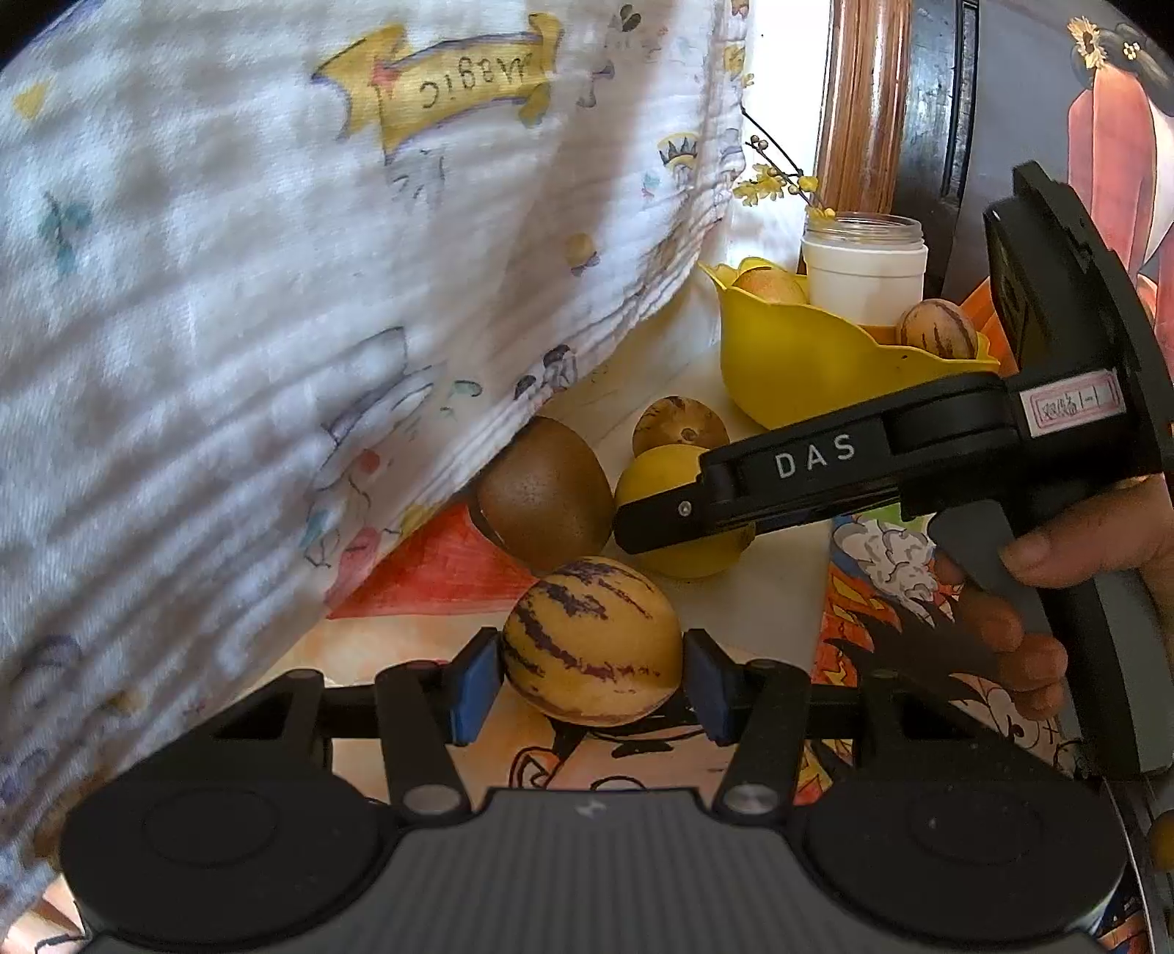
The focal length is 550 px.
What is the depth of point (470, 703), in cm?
10.6
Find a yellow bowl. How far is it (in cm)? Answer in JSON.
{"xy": [792, 362], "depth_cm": 28.5}
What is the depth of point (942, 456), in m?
0.105
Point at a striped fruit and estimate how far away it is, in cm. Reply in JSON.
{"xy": [593, 637], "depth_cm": 13.3}
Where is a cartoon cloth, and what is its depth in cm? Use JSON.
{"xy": [307, 249], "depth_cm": 6.8}
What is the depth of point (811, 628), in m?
0.204
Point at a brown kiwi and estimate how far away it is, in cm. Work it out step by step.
Position in the image: (544, 498)
Edges: (505, 550), (594, 455)
Size in the image = sqrt((594 - 505)^2 + (550 - 455)^2) = 130 px
Physical size ≈ 5.0 cm
Depth = focal length * physical size / size in the image = 550 * 5.0 / 130 = 21.2 cm
